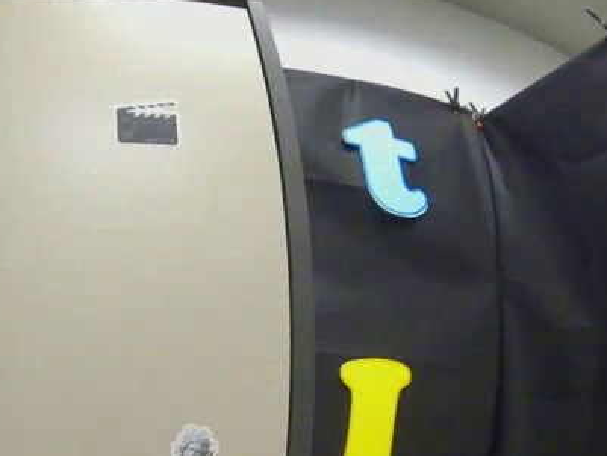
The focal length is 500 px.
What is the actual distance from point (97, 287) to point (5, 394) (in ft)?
0.347

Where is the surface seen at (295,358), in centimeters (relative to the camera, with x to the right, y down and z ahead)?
(-0.3, 9.6, 31.6)

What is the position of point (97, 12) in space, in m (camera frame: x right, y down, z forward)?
(-0.162, -0.245, 0.401)

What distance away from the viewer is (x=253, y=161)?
1.200ft

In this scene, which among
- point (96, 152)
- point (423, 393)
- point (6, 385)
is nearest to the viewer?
point (6, 385)

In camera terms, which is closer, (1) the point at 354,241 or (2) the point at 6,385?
(2) the point at 6,385

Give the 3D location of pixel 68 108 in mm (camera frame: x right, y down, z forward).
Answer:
(-172, -117, 348)

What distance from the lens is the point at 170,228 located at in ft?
1.089

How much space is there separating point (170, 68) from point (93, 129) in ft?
0.313

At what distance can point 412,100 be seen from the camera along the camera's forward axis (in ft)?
4.079

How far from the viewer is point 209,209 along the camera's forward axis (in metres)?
0.344

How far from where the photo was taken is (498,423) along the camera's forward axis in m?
0.941

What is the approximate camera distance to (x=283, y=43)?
1.289 m

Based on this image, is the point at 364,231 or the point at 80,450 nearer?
the point at 80,450

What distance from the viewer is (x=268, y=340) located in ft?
1.040

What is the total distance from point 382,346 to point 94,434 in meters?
0.749

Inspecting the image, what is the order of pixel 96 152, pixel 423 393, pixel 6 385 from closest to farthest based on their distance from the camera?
pixel 6 385 < pixel 96 152 < pixel 423 393

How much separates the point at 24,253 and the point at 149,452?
0.179 meters

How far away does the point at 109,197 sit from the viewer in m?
0.328

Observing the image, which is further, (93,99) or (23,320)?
(93,99)

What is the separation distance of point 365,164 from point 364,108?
189 millimetres

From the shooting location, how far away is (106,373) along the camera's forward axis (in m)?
0.282

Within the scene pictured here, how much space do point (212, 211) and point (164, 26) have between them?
0.220m
